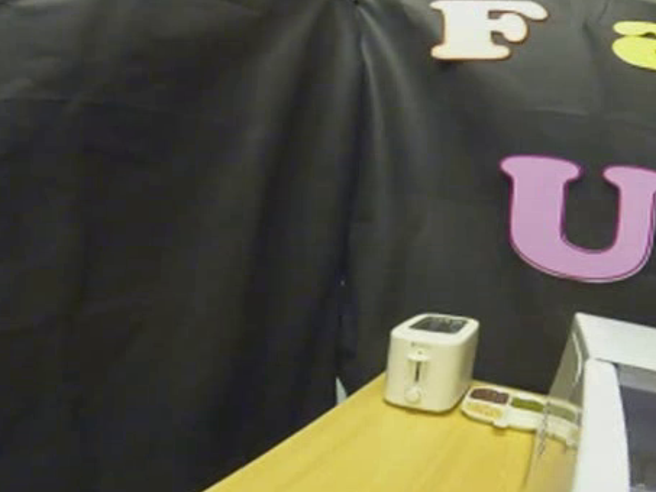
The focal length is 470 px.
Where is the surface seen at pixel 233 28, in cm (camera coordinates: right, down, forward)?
(-15.6, -47.1, 75.8)

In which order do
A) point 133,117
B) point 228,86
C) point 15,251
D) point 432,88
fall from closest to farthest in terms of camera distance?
point 15,251
point 133,117
point 228,86
point 432,88

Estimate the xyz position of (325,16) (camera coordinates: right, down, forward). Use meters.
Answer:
(0.007, -0.620, 0.959)

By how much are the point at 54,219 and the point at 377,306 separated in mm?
680

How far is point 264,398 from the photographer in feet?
2.819

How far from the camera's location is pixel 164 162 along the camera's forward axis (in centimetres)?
67.0

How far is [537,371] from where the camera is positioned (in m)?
0.838

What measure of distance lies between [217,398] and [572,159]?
841 millimetres

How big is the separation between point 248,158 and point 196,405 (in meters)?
0.501

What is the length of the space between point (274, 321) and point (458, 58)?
75.4 cm

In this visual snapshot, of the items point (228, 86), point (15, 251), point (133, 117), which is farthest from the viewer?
point (228, 86)

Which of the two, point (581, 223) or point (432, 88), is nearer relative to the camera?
point (581, 223)

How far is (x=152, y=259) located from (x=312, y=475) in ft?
1.376

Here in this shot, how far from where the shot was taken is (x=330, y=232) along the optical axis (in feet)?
3.229

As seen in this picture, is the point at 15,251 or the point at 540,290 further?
the point at 540,290

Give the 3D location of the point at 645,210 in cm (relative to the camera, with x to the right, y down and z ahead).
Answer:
(58.2, -11.7, 71.3)

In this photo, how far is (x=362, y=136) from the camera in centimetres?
102.4

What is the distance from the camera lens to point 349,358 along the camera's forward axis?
1018 millimetres

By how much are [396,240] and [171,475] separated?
2.275 ft

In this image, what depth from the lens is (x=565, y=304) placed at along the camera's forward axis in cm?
80.1

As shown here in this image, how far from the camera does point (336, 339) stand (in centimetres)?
103.2

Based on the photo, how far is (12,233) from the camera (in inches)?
19.08

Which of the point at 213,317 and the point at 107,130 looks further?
the point at 213,317
